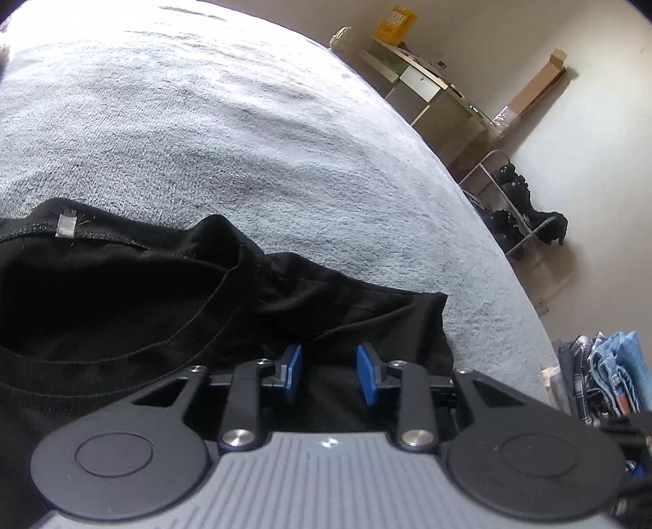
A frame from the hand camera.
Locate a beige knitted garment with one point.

not found

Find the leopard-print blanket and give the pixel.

no leopard-print blanket in this image

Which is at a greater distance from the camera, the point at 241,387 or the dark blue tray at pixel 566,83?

no dark blue tray in view

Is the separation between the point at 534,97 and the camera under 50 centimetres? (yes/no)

no

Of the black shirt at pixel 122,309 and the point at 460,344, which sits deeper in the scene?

point at 460,344

